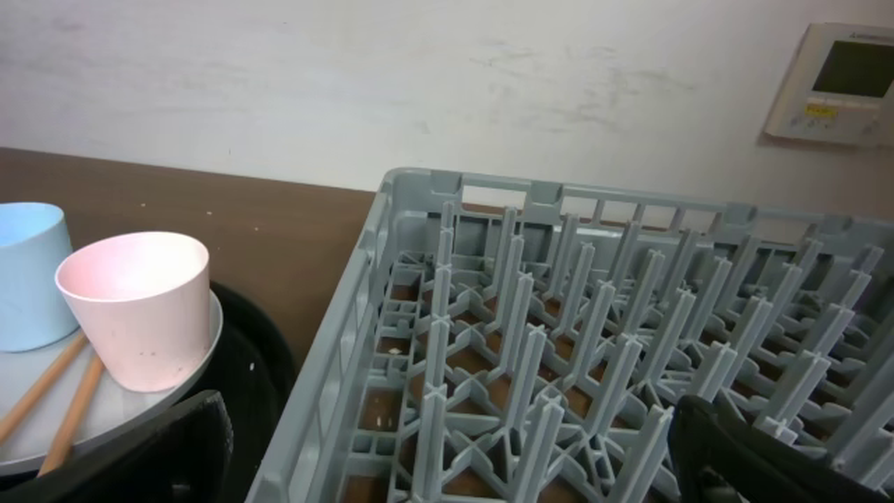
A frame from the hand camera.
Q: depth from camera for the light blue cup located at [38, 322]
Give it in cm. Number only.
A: 29.8
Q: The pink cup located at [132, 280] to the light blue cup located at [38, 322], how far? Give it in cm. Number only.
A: 7.3
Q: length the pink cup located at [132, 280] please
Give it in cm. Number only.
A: 9.7
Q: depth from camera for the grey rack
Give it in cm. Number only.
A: 30.2
